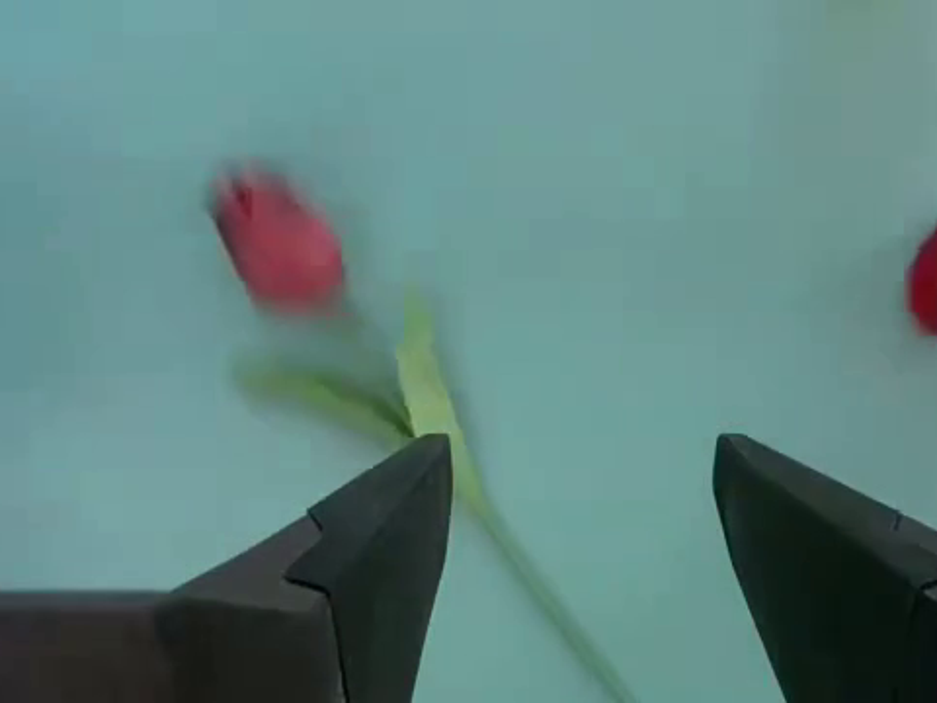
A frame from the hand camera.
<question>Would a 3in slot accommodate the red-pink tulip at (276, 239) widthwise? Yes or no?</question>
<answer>Yes.</answer>
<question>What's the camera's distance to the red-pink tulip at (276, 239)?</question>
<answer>About 20.9cm.</answer>
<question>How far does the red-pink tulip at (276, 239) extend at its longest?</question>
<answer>About 5.7cm.</answer>
